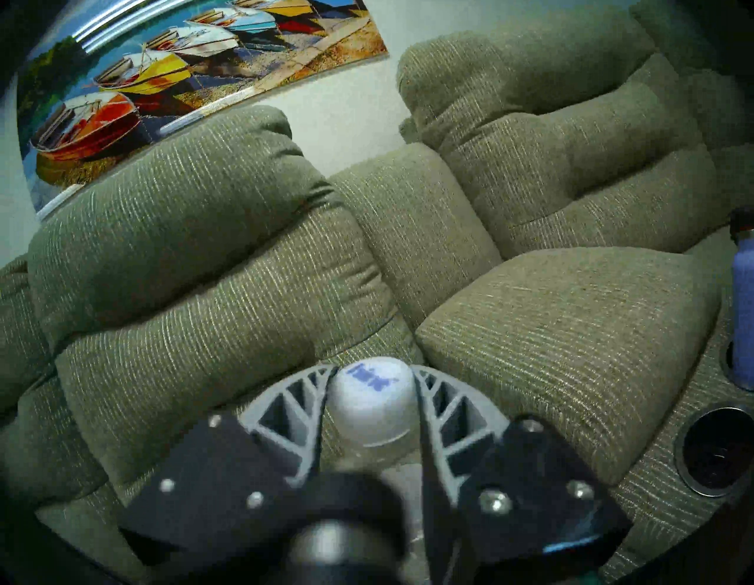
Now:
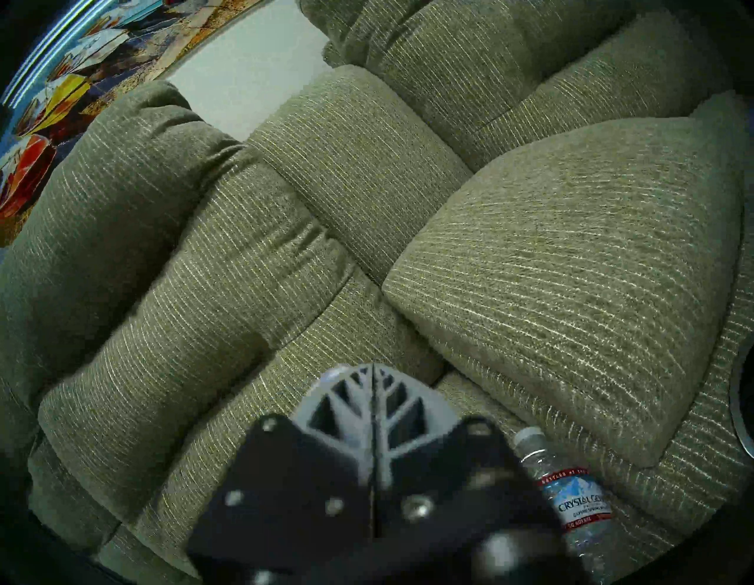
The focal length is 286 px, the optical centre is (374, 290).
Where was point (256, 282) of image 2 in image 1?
[324, 300]
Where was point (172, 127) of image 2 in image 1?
[286, 156]
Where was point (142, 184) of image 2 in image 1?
[255, 195]
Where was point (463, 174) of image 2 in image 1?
[495, 258]
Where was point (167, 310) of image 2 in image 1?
[241, 301]
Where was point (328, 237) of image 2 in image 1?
[382, 280]
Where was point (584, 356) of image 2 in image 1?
[577, 397]
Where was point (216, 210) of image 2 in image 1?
[305, 234]
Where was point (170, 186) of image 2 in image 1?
[276, 205]
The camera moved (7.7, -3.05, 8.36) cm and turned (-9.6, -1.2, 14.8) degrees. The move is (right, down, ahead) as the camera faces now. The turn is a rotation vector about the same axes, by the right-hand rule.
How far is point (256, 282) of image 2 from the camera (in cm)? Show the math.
Match in image 1: (324, 300)
Lens distortion: small
Corrected for the turn = (324, 300) rotated by (9.6, 1.2, -14.8) degrees = (328, 264)
Disparity in x = 328 - 256 = 72 px
Pixels from centre = 328 - 374 = -46 px
Depth = (focal length * move right - pixels from centre * move ahead) / disparity = (286 * 7.7 - (-46) * 8.36) / 72 = (2202.2 - (-384.56)) / 72 = 2586.76 / 72 = 35.9 cm
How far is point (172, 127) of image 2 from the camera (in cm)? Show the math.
Match in image 1: (286, 156)
Lens distortion: too large to triangulate
Estimated depth: about 34.4 cm
